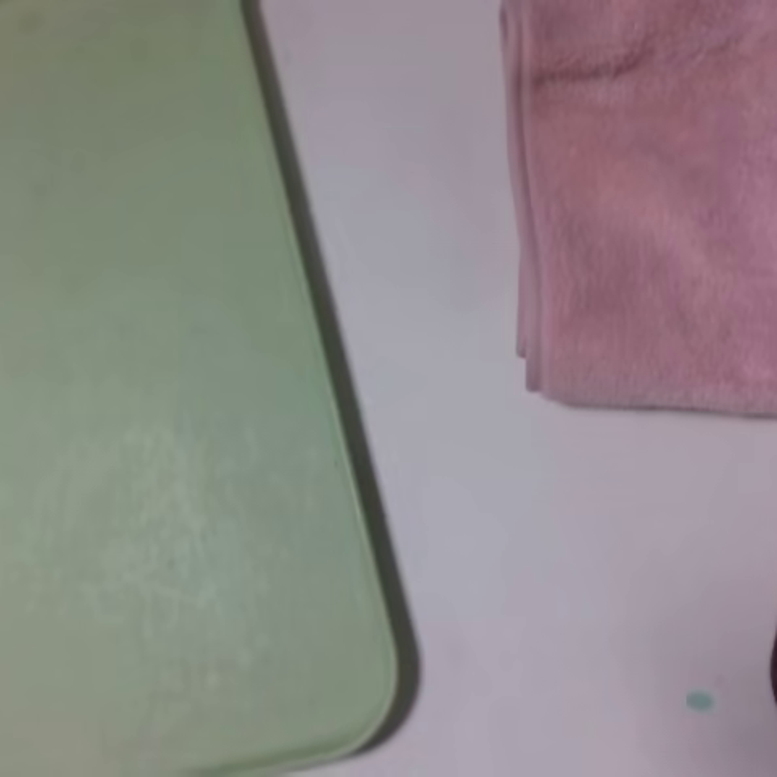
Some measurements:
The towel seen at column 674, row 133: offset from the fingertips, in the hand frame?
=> right: 120 mm, up: 23 mm, forward: 260 mm
